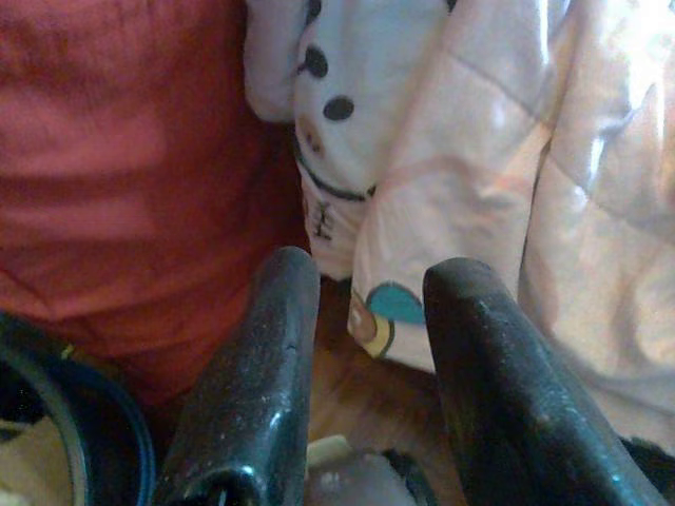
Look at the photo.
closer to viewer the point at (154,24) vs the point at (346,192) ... point at (154,24)
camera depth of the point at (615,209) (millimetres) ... 222
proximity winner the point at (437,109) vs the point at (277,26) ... point at (437,109)
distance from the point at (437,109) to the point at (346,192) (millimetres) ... 114
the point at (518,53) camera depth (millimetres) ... 210
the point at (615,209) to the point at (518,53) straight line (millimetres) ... 95
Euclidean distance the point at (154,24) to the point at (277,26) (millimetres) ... 84
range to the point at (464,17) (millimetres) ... 208
